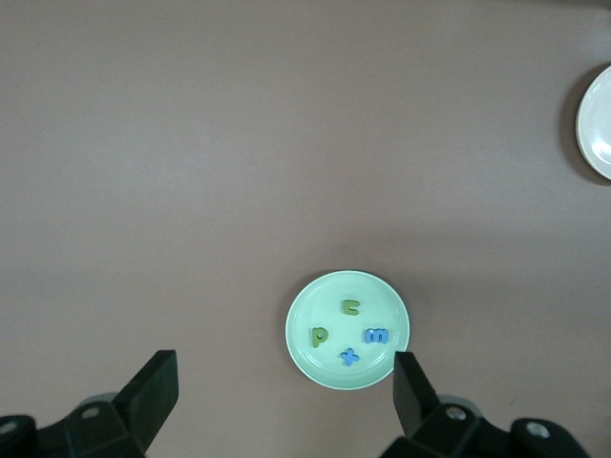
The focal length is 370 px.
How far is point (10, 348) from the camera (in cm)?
61.0
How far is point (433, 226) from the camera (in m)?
0.608
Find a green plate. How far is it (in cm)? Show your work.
Pixel: (310, 305)
Endpoints: (313, 381), (378, 279)
Apparent span = √((378 − 313)² + (381 − 279)²) = 121 px
Actual span ≈ 19.8 cm
Distance from the camera = focal length × actual span / apparent span = 370 × 19.8 / 121 = 60.5 cm
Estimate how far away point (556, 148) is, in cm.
60.1
